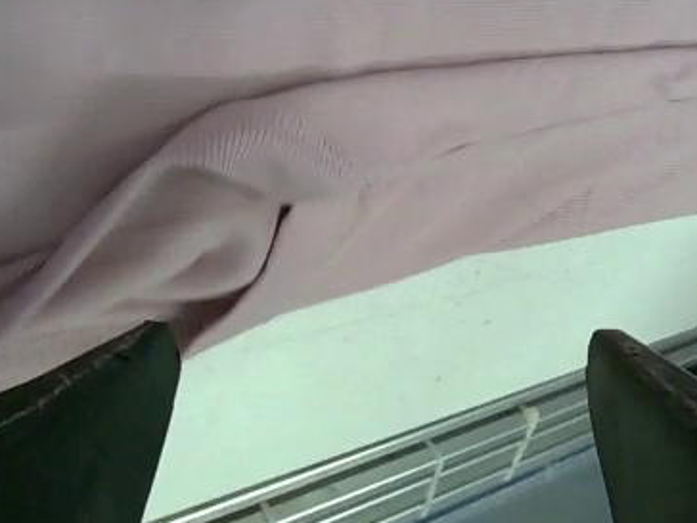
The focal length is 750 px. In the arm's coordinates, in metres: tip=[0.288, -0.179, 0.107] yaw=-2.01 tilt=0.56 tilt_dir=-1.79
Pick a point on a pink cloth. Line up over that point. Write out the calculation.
Pink cloth: pixel (157, 56)
Going straight down, the gripper lands at: (242, 159)
Gap right in the picture ≈ -0.011 m
Gap up in the picture ≈ 0.024 m
Picture right, in the arm's axes = (cos(yaw), sin(yaw)) = (cos(-2.01), sin(-2.01)) = (-0.425, -0.905)
Picture up, in the arm's axes = (-sin(yaw), cos(yaw)) = (0.905, -0.425)
Move = gap right · picture right + gap up · picture up = -0.011 · (-0.425, -0.905) + 0.024 · (0.905, -0.425) = (0.026, 0.000) m
Goal = tip + move = (0.288, -0.179) + (0.026, 0.000) = (0.314, -0.179) m
Length of the move = √(0.026² + 0.000²) = 0.026 m
Lined up to begin with (within 0.02 m)? 0.026 ≥ 0.02, so no
